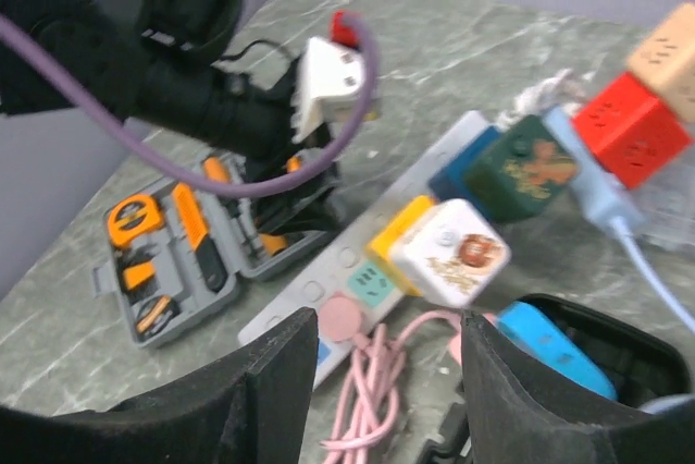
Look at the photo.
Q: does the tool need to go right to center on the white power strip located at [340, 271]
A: No
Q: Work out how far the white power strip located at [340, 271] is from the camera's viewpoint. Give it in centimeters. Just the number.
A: 41.1
